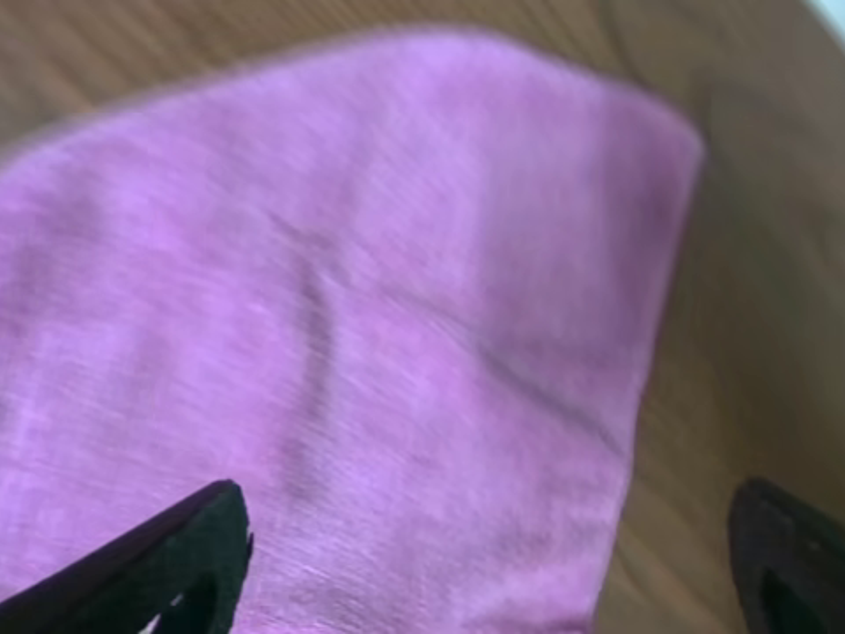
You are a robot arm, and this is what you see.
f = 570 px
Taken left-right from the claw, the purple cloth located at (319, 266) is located 0.074 m left.
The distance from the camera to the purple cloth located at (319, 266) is 0.260 m.
